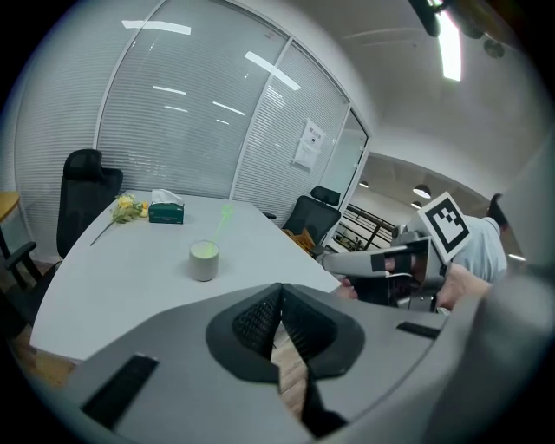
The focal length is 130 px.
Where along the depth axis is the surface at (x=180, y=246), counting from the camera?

40.6 cm.

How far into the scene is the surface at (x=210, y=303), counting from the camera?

6.7 cm.

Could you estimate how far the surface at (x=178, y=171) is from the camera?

75.0 cm.

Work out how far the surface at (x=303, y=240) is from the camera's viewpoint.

118.9 cm.

